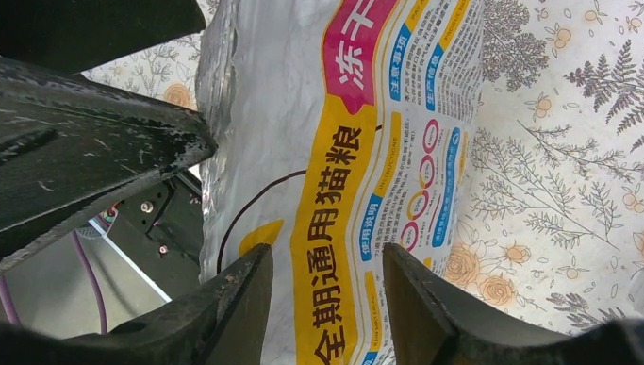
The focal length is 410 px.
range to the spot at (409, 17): 7in.
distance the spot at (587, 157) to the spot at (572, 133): 1in.
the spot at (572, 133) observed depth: 14in.
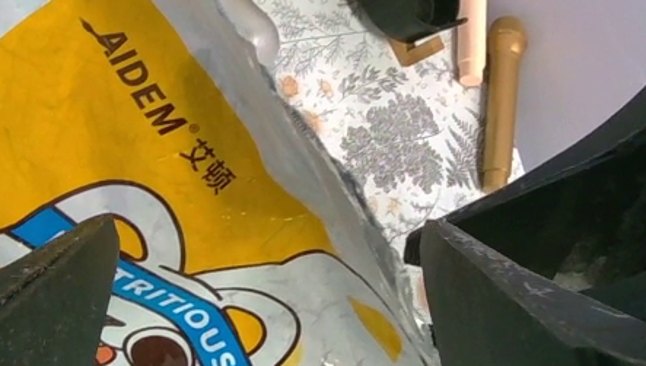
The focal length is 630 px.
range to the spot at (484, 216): 8in.
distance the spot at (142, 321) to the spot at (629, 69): 27in.
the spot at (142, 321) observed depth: 8in.
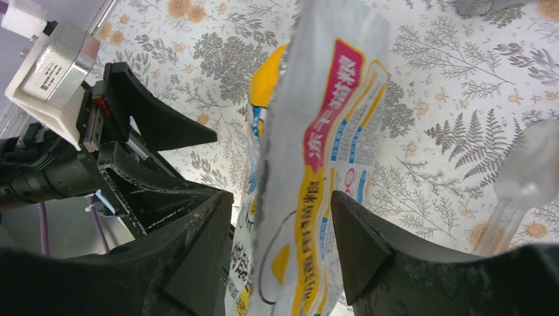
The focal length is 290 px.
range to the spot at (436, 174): 16in.
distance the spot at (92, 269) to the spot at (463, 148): 17in.
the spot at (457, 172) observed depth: 15in.
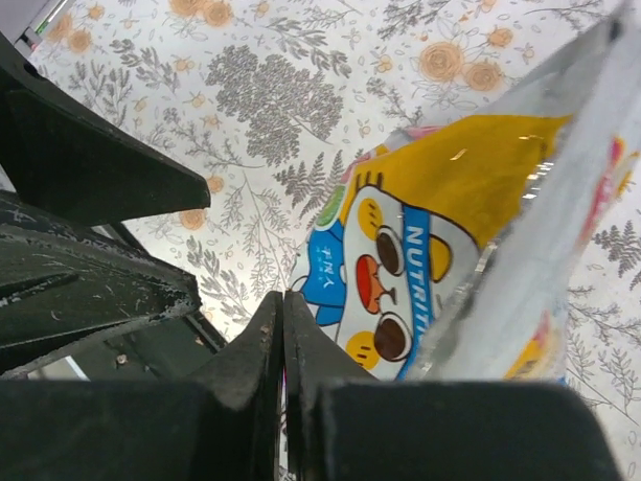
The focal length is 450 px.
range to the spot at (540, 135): 7in.
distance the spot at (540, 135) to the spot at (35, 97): 7in.
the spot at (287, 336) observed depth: 4in.
